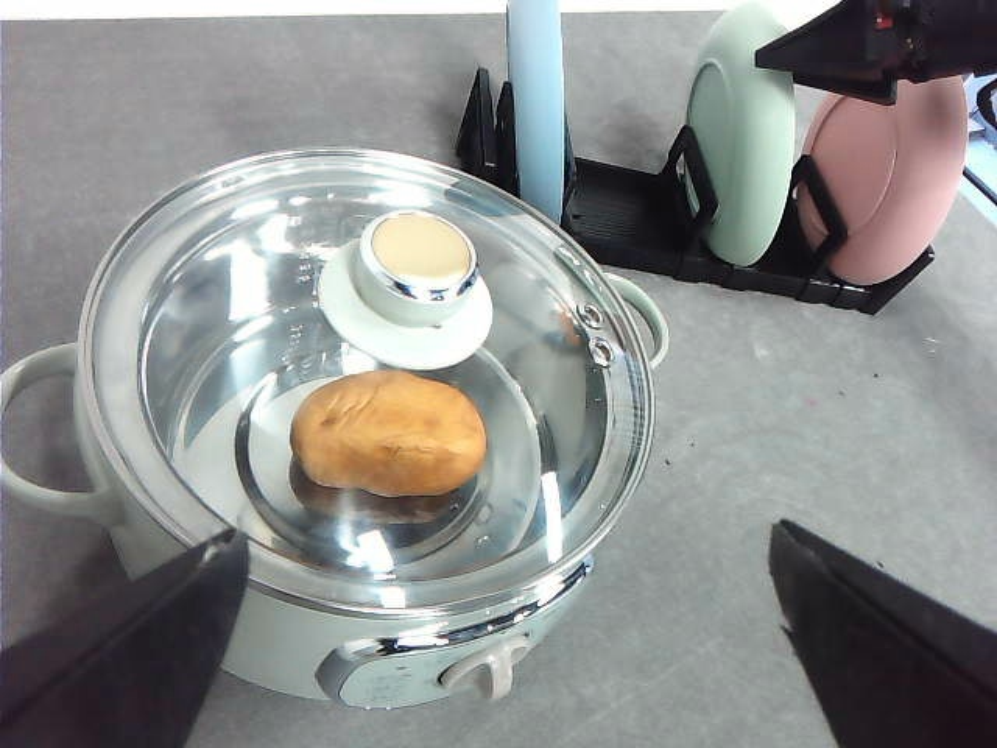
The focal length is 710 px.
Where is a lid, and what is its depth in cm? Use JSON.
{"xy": [215, 323], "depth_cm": 34.8}
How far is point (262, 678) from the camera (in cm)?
30.1
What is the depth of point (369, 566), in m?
0.364
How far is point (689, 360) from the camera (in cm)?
56.6
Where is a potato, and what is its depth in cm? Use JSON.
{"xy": [379, 432], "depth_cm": 33.1}
